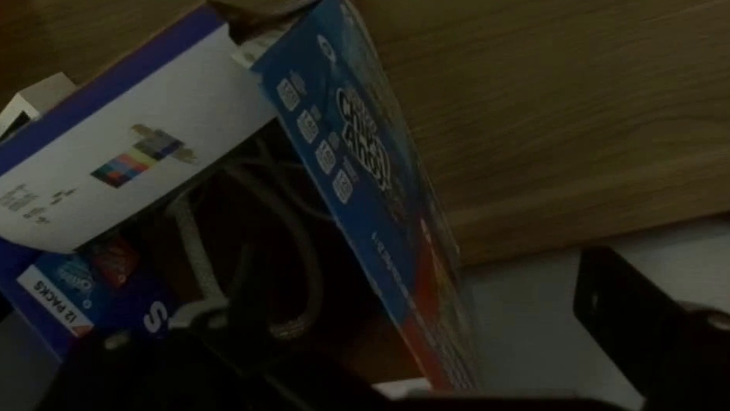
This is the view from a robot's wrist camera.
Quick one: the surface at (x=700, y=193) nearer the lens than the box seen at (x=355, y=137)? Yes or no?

no

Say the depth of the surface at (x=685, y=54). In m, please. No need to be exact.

0.40 meters

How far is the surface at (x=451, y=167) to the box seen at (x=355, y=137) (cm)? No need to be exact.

21 centimeters

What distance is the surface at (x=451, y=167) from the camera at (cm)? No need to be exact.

46 centimeters

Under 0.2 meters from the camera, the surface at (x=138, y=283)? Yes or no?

no

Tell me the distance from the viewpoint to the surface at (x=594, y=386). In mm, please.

374 millimeters

